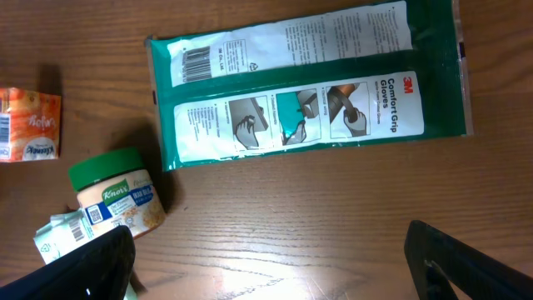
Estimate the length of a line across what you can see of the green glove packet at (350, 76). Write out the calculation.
Physical size ≈ 30.1 cm
Edges: (156, 100), (460, 64)
Size in the image = √((460 - 156)² + (100 - 64)²) = 306 px
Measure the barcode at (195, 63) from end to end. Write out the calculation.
Physical size ≈ 3.4 cm
Edges: (195, 48), (197, 80)
Size in the image = √((197 - 195)² + (80 - 48)²) = 32 px
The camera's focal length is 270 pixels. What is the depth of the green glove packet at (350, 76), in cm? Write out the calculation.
Depth = focal length × physical size / size in the image = 270 × 30.1 / 306 = 26.6 cm
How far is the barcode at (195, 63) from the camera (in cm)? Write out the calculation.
Depth = focal length × physical size / size in the image = 270 × 3.4 / 32 = 28.7 cm
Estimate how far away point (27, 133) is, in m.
0.279
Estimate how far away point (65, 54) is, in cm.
31.4
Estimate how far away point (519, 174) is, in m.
0.252
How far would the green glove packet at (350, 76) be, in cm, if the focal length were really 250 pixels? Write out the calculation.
Depth = focal length × physical size / size in the image = 250 × 30.1 / 306 = 24.6 cm
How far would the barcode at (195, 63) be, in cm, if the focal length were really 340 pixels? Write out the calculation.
Depth = focal length × physical size / size in the image = 340 × 3.4 / 32 = 36.1 cm
